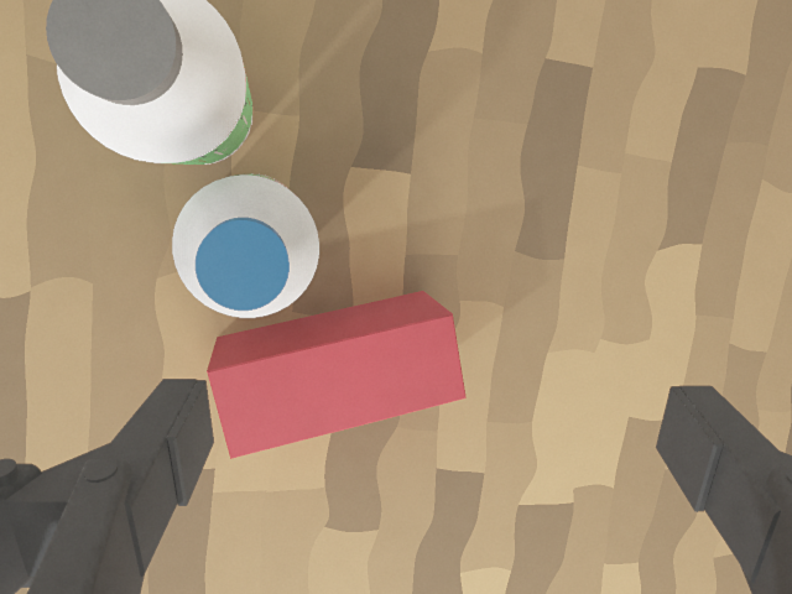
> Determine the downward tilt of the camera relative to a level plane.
73 degrees
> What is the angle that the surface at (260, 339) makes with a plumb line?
0 degrees
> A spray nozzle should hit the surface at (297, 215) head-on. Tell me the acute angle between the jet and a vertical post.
63 degrees
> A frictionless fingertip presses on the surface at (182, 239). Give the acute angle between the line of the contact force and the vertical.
63 degrees
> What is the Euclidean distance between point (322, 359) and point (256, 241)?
12 centimeters
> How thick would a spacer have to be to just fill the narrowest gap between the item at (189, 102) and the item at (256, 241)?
1 centimeter
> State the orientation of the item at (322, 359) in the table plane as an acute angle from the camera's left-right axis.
10 degrees
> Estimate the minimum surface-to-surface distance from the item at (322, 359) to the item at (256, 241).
3 centimeters
